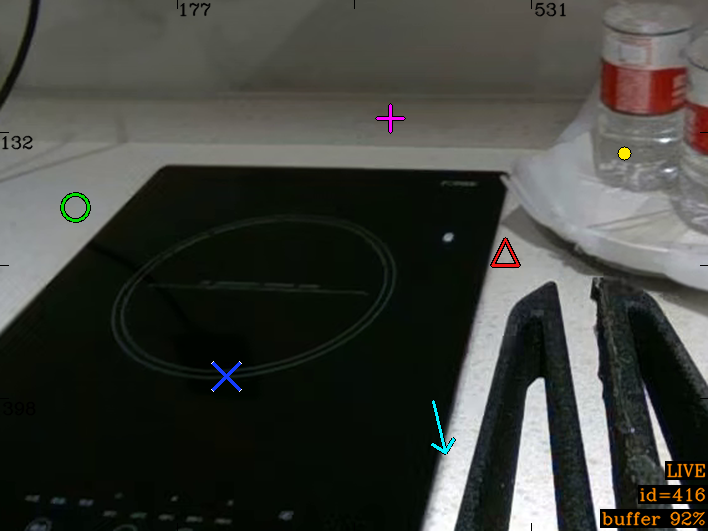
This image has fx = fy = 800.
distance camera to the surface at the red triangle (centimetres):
56.7
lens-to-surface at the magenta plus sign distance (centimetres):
72.3
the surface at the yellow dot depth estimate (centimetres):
54.7
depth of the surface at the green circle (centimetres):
70.9
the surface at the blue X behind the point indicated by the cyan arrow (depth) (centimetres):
7.3
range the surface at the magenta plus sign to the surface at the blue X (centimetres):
31.8
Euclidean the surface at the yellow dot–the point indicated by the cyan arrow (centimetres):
26.0
